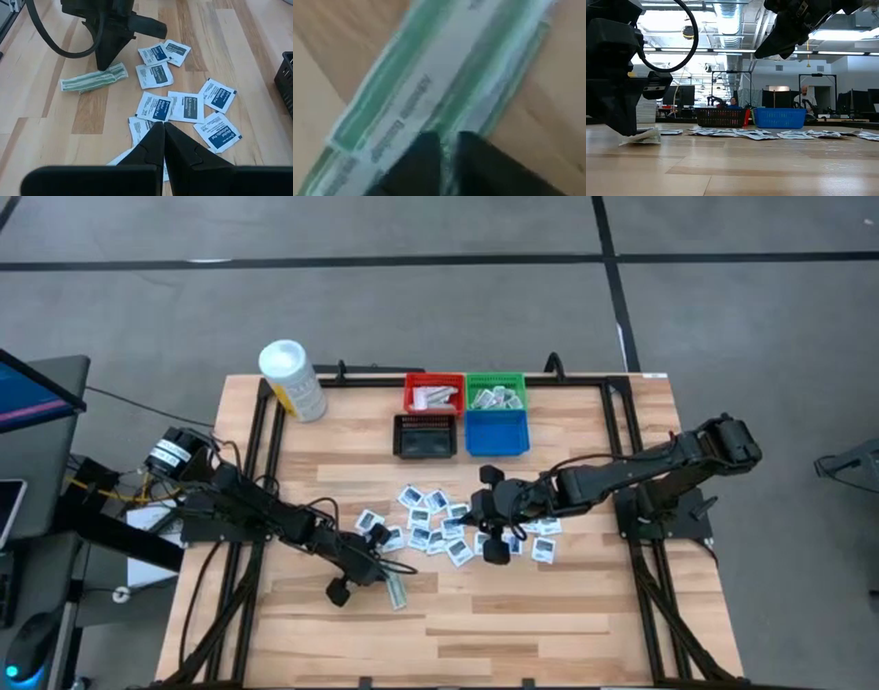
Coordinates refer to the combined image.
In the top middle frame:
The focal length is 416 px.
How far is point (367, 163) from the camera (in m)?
0.114
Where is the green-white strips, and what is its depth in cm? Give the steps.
Location: (447, 66)
Edge pixels: (383, 51), (496, 117)
Apparent size = √((496 − 383)² + (117 − 51)²) = 131 px
Actual size ≈ 3.9 cm
Distance = focal length × actual size / apparent size = 416 × 3.9 / 131 = 12.4 cm
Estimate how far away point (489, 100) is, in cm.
11.5
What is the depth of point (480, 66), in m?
0.119
